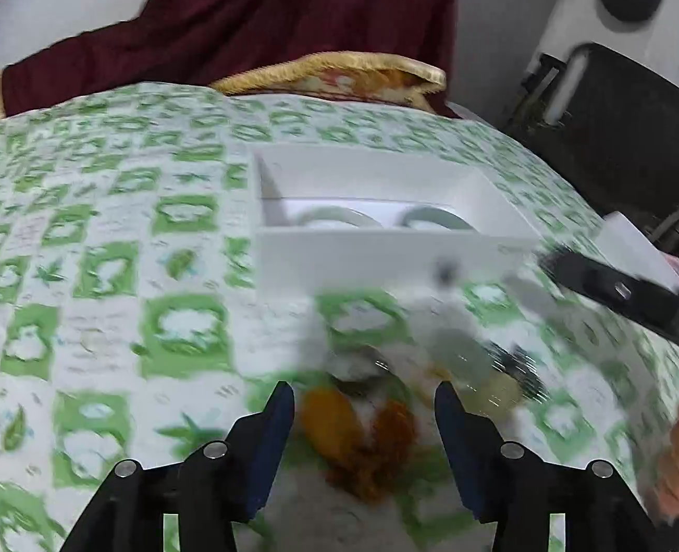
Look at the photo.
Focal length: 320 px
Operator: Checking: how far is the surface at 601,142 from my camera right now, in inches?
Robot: The depth is 21.0 in.
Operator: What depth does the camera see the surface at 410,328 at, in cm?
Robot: 16.9 cm, roughly.
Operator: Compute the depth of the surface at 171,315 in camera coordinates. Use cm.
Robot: Maybe 14.0 cm.
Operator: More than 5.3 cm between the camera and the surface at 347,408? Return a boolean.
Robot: True
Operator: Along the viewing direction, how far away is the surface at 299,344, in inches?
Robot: The depth is 5.8 in.
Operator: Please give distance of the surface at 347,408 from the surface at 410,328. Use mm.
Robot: Roughly 61 mm.
